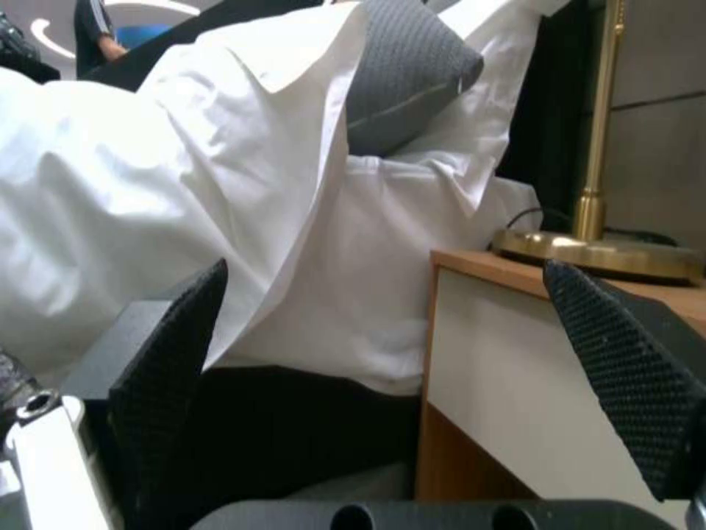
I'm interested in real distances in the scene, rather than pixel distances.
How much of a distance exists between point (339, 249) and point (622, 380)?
34.4cm

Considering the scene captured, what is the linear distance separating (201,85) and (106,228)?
13.3cm

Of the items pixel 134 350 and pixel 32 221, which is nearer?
pixel 134 350

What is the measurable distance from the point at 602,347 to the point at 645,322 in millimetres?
12

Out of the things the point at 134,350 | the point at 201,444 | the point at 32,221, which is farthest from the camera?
the point at 201,444

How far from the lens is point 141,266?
0.312m

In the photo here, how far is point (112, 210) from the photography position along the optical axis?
0.301 metres

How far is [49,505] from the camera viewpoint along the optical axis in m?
0.055

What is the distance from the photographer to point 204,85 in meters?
0.344

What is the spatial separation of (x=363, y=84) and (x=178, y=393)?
1.345 feet

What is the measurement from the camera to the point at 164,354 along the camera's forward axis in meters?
0.083

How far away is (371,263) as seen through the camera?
437mm

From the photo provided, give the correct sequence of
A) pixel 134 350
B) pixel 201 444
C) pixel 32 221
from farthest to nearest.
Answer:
pixel 201 444 > pixel 32 221 > pixel 134 350

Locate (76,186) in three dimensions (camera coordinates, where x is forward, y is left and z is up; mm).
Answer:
(296, 233, 49)

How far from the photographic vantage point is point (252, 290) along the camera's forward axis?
0.335 metres

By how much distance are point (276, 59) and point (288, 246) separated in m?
0.130

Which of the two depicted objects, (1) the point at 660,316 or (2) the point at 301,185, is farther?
(2) the point at 301,185

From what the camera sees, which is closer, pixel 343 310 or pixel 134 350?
pixel 134 350

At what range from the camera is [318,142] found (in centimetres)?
32.9

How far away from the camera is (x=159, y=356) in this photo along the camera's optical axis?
3.20 inches

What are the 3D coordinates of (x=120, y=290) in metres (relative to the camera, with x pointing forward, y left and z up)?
(0.309, 0.203, -0.017)

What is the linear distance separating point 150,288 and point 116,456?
282mm

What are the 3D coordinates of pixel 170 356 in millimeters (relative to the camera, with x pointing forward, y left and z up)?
(86, 44, -17)
